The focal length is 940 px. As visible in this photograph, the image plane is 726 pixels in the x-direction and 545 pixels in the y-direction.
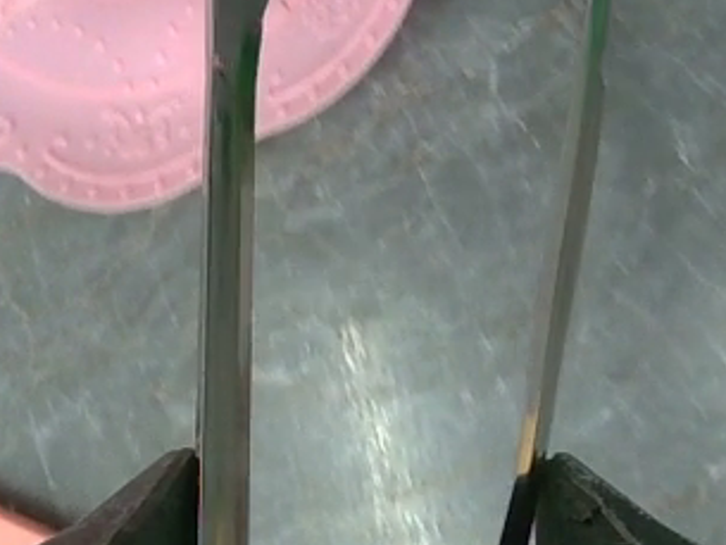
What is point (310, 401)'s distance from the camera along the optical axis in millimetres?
327

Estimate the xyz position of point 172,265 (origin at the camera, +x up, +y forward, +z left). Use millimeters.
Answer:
(2, 341, 69)

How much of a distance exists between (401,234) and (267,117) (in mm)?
57

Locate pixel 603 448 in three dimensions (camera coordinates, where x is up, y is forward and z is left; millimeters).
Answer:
(-57, 296, -78)

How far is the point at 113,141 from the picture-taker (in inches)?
12.94

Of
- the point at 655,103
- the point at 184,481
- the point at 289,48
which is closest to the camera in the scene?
the point at 184,481

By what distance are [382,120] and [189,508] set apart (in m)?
0.198

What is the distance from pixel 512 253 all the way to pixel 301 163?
0.258 feet

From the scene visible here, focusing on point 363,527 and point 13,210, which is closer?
point 363,527

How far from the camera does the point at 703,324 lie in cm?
28.4

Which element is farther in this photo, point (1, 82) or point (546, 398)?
point (1, 82)

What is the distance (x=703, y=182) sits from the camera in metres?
0.282

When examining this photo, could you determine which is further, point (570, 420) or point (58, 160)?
point (58, 160)

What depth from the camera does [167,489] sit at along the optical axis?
0.129m

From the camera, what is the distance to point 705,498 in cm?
28.6

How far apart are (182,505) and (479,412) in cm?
18.7

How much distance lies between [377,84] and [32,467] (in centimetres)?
20.3

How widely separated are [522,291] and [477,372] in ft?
0.101

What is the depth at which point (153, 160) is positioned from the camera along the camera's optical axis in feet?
1.049

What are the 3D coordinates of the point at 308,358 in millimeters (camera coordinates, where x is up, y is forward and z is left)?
(-30, 327, 19)

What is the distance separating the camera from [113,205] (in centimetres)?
31.8

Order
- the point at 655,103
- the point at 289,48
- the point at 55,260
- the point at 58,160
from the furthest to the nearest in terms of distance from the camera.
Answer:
1. the point at 55,260
2. the point at 58,160
3. the point at 289,48
4. the point at 655,103

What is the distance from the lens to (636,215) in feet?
0.948
